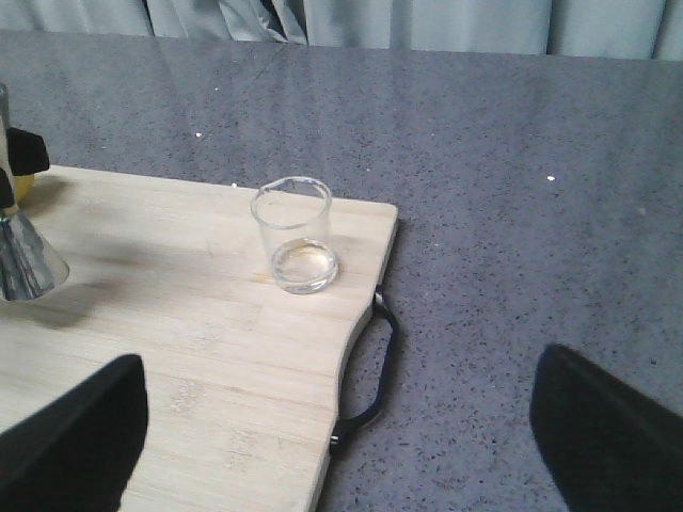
Prompt: If this picture were rotated 180 degrees, would the jigger at [32, 267] end up to the right or left of the black handle at [345, 429]?
Response: Right

Prompt: In image coordinates where y increases downward, which object has the smaller y value: the black handle at [345, 429] or the jigger at [32, 267]?
Response: The jigger

Prompt: Looking at this photo, which side of the jigger at [32, 267] holds the black handle at [345, 429], left or right?
Response: Right

